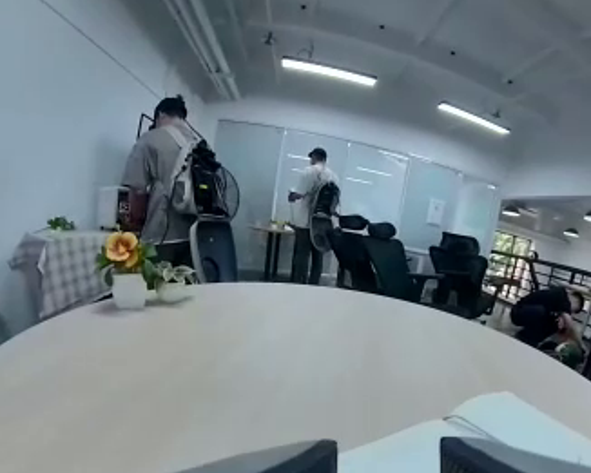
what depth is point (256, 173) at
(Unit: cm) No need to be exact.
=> The camera is 462 centimeters from point (256, 173).
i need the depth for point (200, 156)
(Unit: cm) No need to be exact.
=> 159 centimeters from the camera.
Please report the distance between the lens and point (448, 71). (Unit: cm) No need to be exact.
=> Somewhere near 344 centimeters.
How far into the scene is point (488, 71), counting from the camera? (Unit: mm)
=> Looks like 3365 millimeters.
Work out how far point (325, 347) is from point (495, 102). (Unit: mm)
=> I'd say 5281 millimeters.
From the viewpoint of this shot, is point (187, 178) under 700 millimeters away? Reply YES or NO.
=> NO
